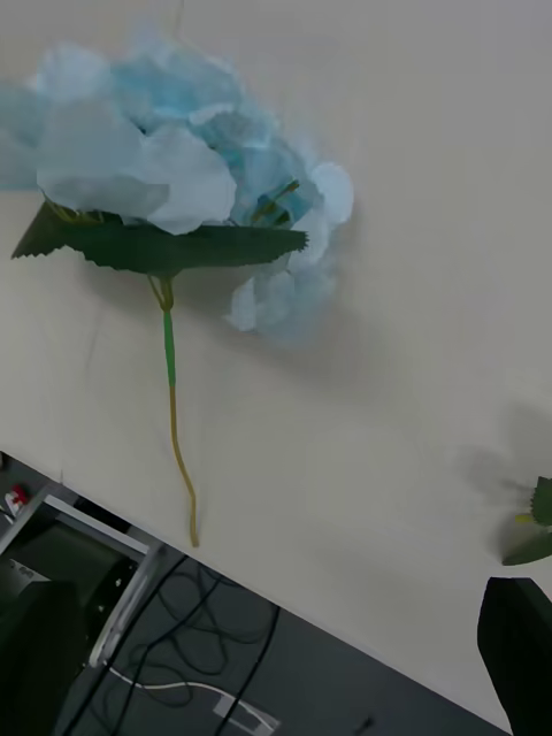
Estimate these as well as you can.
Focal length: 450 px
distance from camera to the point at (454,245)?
Around 8.9 inches
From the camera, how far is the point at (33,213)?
Around 11.2 inches
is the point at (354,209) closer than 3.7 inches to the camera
Nope
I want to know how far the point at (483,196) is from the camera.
Around 8.5 inches
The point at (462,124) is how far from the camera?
Around 8.2 inches
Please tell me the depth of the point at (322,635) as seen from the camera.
Around 53.9 inches
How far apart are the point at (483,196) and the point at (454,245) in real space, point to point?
Around 1.0 inches
